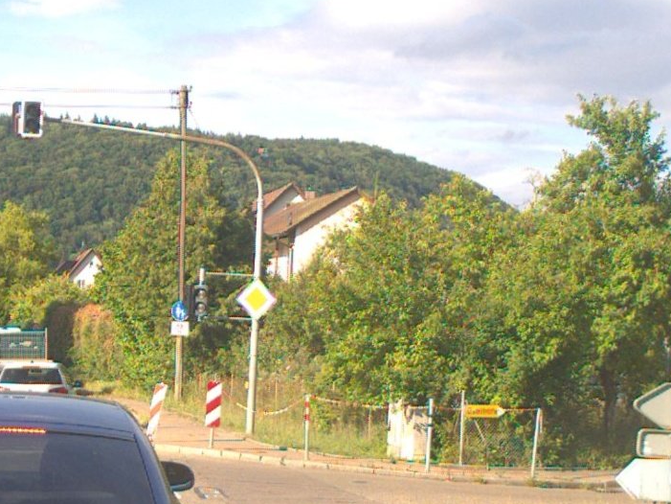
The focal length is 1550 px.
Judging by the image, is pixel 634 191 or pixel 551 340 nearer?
pixel 551 340

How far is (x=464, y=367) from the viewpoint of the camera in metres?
28.2

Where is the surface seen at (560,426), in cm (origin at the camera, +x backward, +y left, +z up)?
(-2858, -403, -302)

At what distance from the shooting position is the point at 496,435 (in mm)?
27970

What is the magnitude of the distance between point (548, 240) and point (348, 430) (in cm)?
772

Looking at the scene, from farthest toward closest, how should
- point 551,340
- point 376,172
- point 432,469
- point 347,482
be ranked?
point 376,172
point 551,340
point 432,469
point 347,482

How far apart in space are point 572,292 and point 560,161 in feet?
11.9

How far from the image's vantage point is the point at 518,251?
29428 millimetres

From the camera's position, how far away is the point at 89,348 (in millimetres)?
72101

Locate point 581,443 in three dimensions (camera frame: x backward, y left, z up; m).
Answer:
(-29.35, -4.51, -3.39)

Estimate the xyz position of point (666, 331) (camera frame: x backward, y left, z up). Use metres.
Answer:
(-29.52, -6.03, -1.41)

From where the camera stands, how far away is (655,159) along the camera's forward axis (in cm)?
3024

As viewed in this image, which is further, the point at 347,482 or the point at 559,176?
the point at 559,176

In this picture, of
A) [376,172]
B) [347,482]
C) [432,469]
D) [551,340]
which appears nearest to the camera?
[347,482]

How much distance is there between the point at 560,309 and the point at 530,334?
66 cm

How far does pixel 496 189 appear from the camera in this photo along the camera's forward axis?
30021 millimetres

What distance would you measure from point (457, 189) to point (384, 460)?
5243 millimetres

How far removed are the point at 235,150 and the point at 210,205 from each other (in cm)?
2263

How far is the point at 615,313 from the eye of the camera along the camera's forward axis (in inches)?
1097

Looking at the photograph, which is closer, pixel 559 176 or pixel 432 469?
pixel 432 469

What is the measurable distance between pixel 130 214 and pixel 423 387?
92.3 ft

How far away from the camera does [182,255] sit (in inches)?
2026

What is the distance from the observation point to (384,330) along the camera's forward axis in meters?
28.5
